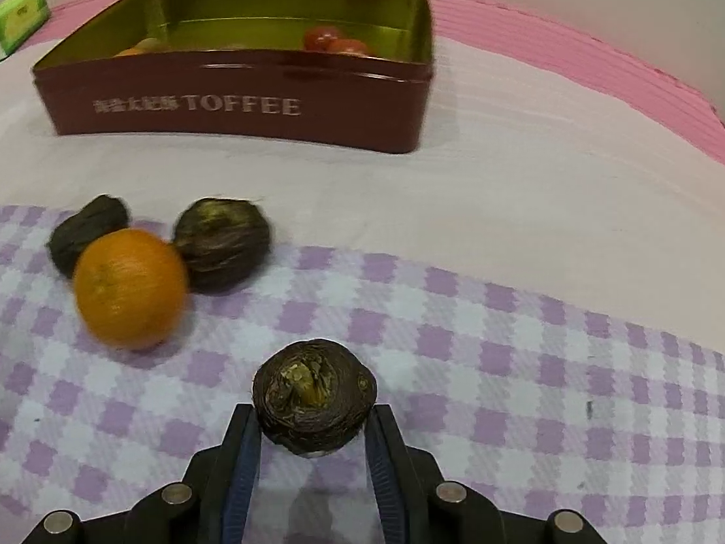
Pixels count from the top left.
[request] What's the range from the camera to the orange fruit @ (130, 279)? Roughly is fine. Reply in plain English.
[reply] The picture puts the orange fruit @ (130, 279) at a depth of 12 cm.
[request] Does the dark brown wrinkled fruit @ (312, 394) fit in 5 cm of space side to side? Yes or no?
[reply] yes
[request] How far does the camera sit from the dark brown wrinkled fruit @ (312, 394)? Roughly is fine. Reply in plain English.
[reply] The dark brown wrinkled fruit @ (312, 394) lies at roughly 11 cm from the camera.
